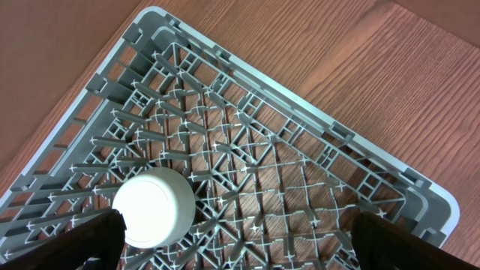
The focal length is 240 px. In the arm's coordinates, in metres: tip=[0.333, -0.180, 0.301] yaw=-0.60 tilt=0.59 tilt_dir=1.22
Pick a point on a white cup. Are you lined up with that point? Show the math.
White cup: at (154, 201)
Spot straight below the gripper: (268, 181)
Gap right in the picture ≈ -0.148 m
Gap up in the picture ≈ -0.024 m
Picture right, in the arm's axes = (cos(yaw), sin(yaw)) = (cos(-0.60), sin(-0.60)) = (0.825, -0.565)
Picture up, in the arm's axes = (-sin(yaw), cos(yaw)) = (0.565, 0.825)
Move = gap right · picture right + gap up · picture up = -0.148 · (0.825, -0.565) + (-0.024) · (0.565, 0.825) = (-0.136, 0.064) m
Goal = tip + move = (0.333, -0.180) + (-0.136, 0.064) = (0.197, -0.116) m
Distance to move = √((-0.136)² + 0.064²) = 0.150 m
Lined up (within 0.02 m)? 0.150 ≥ 0.02, so no
